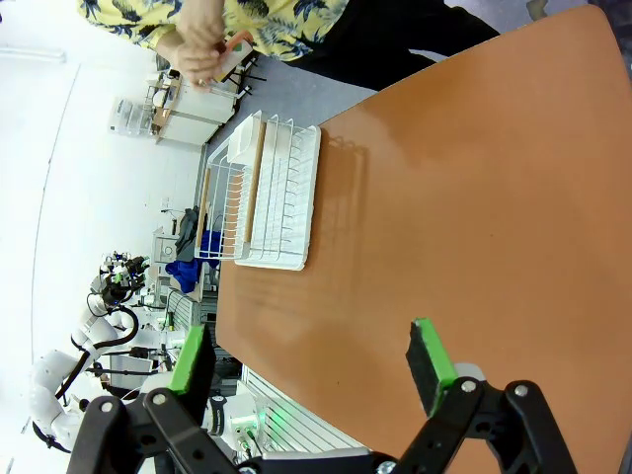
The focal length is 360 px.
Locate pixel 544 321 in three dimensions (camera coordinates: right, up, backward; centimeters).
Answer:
(23.7, -8.1, -31.4)

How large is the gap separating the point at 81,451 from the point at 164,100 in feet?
14.937

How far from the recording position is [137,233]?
13.238 ft

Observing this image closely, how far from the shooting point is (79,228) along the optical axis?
11.877ft

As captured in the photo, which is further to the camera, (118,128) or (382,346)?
(118,128)

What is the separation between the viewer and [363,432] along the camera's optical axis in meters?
0.512

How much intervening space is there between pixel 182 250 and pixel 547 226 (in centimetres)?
215.7

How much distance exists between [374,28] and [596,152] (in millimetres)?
631

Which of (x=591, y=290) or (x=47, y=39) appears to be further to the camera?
(x=47, y=39)

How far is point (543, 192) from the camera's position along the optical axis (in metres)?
0.334

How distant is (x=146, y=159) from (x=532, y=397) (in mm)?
4767

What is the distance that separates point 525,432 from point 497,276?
33.1cm

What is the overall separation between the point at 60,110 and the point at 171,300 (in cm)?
312.4

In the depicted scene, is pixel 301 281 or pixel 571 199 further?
pixel 301 281

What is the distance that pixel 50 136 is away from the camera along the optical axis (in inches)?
134.62

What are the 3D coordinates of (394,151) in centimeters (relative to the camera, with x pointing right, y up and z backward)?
(12.5, 14.9, -55.4)

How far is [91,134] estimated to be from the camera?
146.79 inches

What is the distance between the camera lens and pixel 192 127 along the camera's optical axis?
424.3 centimetres

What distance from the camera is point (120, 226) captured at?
3.916m

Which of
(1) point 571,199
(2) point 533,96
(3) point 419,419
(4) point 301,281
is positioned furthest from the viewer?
(4) point 301,281

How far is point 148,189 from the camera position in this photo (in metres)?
4.145

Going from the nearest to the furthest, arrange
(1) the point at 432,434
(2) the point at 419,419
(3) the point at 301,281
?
1. (1) the point at 432,434
2. (2) the point at 419,419
3. (3) the point at 301,281

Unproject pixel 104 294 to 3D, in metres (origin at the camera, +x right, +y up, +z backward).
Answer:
(-0.711, -0.170, -1.043)
